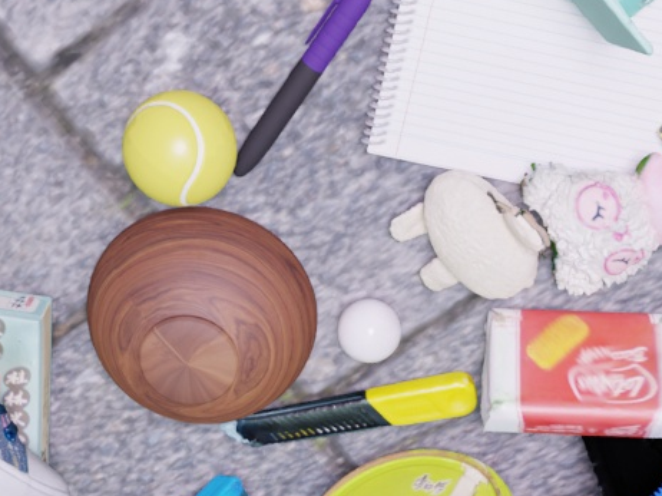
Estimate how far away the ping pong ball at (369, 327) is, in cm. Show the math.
Edge pixels: (369, 298), (369, 363)
True size ~ 4.1 cm
Size in the image = 363 - 298 = 65 px
Focal length ~ 1310 px
Depth = focal length * true size / size in the image = 1310 * 4.1 / 65 = 82.6 cm
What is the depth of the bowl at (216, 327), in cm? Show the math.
Edge pixels: (87, 315), (317, 315)
True size ~ 14.3 cm
Size in the image = 317 - 87 = 230 px
Depth = focal length * true size / size in the image = 1310 * 14.3 / 230 = 81.4 cm
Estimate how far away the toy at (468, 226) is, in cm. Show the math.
Edge pixels: (429, 184), (531, 286)
True size ~ 8.5 cm
Size in the image = sqrt((531 - 429)**2 + (286 - 184)**2) = 144 px
Depth = focal length * true size / size in the image = 1310 * 8.5 / 144 = 77.3 cm
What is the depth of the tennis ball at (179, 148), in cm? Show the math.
Edge pixels: (121, 148), (238, 148)
True size ~ 6.7 cm
Size in the image = 238 - 121 = 117 px
Depth = focal length * true size / size in the image = 1310 * 6.7 / 117 = 75.0 cm
